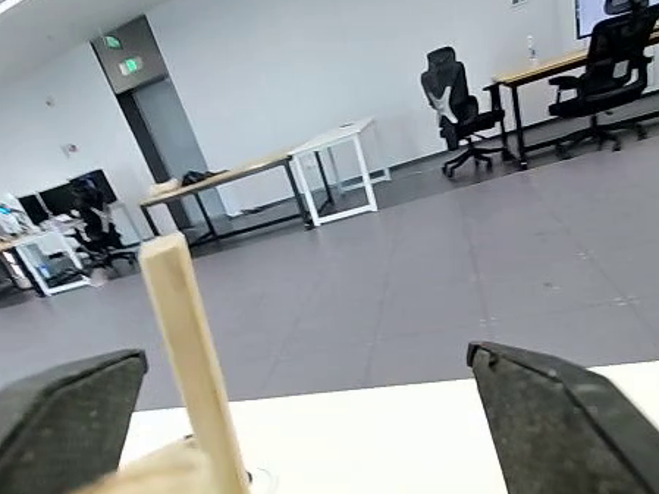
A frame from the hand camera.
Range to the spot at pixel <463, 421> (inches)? around 13.2 inches
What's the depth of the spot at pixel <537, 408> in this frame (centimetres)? around 7.0 centimetres
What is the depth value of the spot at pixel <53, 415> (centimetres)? around 6.3 centimetres
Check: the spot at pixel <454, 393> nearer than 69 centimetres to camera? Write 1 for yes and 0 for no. 1
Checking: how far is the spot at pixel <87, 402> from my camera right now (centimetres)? around 7.1 centimetres
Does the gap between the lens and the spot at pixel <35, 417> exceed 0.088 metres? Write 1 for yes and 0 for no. 0
